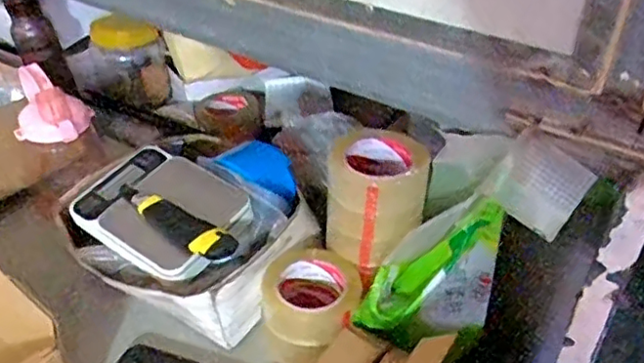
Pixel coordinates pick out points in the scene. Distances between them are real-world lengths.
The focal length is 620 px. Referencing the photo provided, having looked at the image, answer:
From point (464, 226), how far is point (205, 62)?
71.4 centimetres

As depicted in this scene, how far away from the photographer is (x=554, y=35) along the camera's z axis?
0.573 metres

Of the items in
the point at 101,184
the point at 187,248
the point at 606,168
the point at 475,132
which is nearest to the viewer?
the point at 606,168

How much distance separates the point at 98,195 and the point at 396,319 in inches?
15.95

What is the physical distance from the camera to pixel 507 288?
761mm

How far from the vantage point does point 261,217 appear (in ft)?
2.571

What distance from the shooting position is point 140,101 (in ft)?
3.797

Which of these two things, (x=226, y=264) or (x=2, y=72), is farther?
(x=2, y=72)

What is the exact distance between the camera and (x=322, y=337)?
0.690m

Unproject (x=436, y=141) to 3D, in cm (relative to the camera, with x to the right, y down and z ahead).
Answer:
(12.8, -4.5, 69.7)

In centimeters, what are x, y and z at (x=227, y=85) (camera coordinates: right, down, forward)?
(-18.7, -19.0, 122.7)

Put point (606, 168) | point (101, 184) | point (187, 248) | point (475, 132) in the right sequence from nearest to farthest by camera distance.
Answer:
1. point (606, 168)
2. point (475, 132)
3. point (187, 248)
4. point (101, 184)

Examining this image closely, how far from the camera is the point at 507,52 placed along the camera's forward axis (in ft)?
1.965

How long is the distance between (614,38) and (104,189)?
2.006 ft

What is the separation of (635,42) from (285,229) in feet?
1.345

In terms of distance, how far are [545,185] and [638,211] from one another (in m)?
0.086

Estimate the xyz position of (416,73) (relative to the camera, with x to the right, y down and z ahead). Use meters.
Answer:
(0.101, -0.115, 0.664)

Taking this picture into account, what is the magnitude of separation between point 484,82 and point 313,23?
221mm

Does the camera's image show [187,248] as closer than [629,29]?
No

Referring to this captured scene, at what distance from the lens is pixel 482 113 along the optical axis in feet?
2.069

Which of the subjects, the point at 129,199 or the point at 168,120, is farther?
the point at 168,120

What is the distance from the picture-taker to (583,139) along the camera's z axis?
58.7 centimetres

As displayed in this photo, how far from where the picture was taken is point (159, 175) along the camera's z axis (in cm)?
79.6
